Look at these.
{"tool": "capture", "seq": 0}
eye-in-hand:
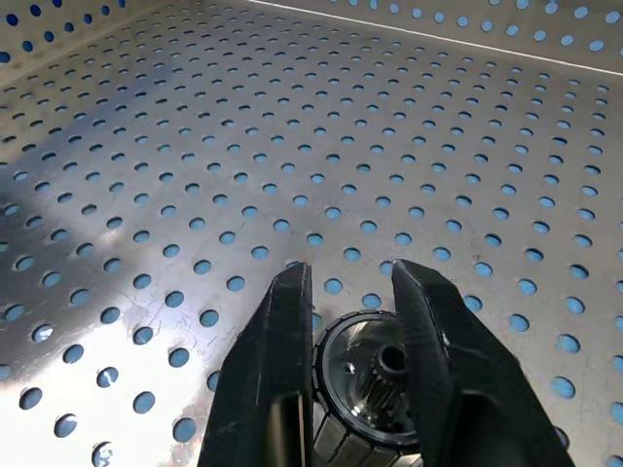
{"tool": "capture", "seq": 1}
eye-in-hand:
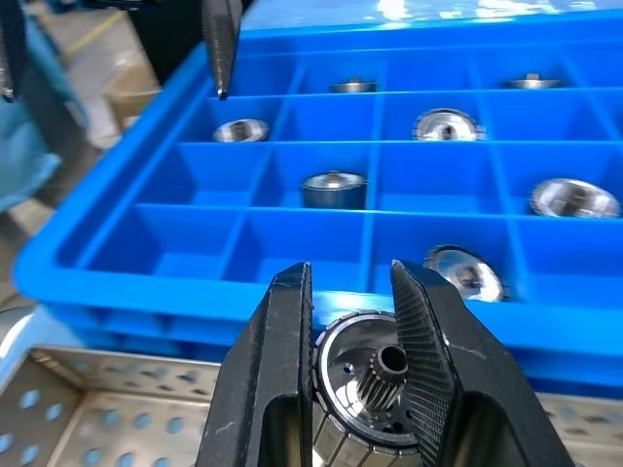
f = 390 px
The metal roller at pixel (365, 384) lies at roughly 8.7 cm from the camera.
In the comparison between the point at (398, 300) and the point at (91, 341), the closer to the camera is the point at (398, 300).
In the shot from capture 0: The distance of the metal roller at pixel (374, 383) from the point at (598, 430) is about 7.8 cm.
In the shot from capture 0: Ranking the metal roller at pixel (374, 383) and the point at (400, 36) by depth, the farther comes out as the point at (400, 36).
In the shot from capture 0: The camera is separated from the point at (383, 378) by 8.0 cm.
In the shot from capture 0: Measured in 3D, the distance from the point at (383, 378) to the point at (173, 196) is 12.4 cm.
